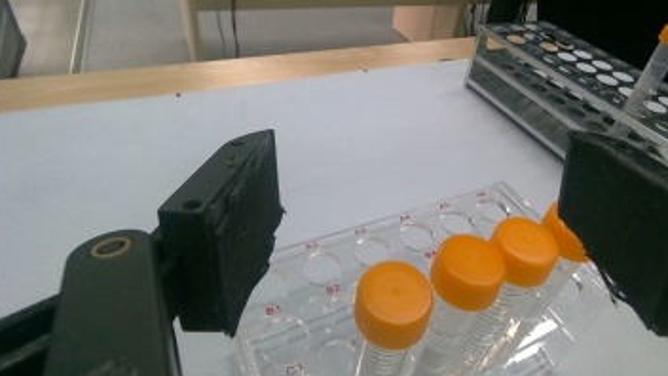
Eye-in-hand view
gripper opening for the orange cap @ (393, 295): 20 mm
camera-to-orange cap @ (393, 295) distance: 109 mm
